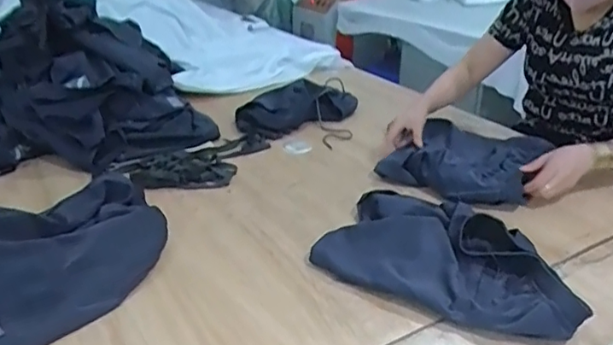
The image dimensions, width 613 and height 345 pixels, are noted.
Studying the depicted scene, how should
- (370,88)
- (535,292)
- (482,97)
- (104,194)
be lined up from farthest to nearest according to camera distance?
1. (482,97)
2. (370,88)
3. (104,194)
4. (535,292)

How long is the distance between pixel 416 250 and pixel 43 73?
83.0 cm

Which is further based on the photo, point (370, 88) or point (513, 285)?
point (370, 88)

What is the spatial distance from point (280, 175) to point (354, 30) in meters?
1.83

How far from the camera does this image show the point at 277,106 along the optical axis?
1.31 meters

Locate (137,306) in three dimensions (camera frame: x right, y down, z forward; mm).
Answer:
(-225, 180, 757)

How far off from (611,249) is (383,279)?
0.40 metres

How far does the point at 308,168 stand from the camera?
3.785 ft

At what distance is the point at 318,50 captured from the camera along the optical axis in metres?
1.70

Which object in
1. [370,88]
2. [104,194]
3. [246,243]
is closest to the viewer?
[246,243]

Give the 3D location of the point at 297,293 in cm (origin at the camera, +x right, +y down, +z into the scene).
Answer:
(-1.3, 17.1, 80.0)

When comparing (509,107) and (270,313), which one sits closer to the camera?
(270,313)

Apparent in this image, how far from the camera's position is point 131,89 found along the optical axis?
1.17 meters

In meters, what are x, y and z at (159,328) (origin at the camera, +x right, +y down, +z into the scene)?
(-0.189, 0.200, 0.728)

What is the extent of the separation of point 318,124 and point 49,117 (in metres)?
0.59

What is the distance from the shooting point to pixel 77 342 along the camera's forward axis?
70.9 cm

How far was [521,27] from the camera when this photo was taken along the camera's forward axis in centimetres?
124.4

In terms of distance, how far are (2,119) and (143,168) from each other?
41.1cm

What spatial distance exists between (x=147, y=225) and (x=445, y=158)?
0.56 metres

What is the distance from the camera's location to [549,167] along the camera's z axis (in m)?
0.97

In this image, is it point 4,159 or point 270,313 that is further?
point 4,159

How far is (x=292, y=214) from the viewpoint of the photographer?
1.03 metres

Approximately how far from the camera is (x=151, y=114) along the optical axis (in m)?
1.22
